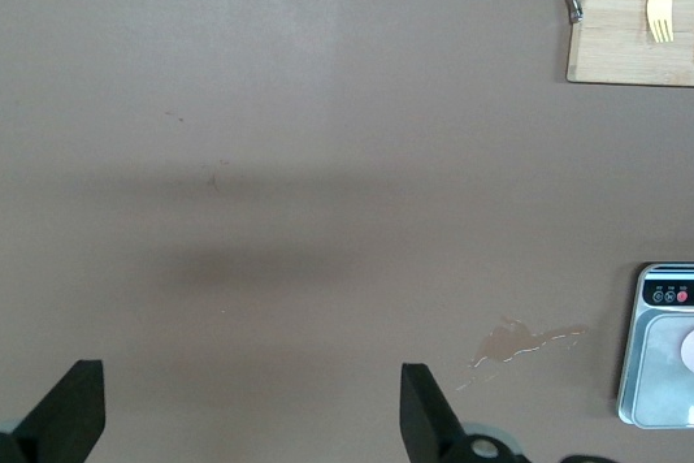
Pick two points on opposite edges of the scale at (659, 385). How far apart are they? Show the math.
Actual span ≈ 19.7 cm
Opposite edges: (657, 264), (657, 428)
Span in the image = 428 - 264 = 164 px
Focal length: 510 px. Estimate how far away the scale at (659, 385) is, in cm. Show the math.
Depth = focal length * actual span / span in the image = 510 * 19.7 / 164 = 61.3 cm
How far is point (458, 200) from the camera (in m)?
0.557
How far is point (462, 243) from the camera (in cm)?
56.6
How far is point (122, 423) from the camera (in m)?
0.581
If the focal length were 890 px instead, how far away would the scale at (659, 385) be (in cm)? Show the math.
Depth = focal length * actual span / span in the image = 890 * 19.7 / 164 = 106.9 cm
